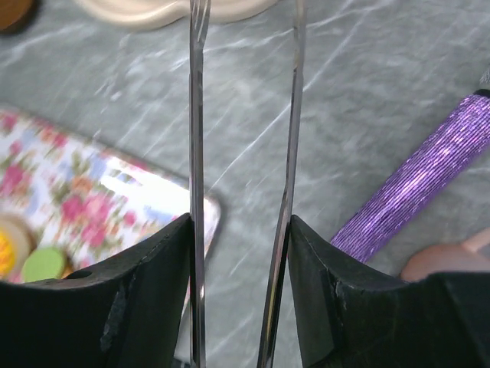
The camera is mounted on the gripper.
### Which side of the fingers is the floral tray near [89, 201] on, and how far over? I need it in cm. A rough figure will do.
From here, 17cm to the left.

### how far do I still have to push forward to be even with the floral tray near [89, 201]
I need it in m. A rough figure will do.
About 0.11m.

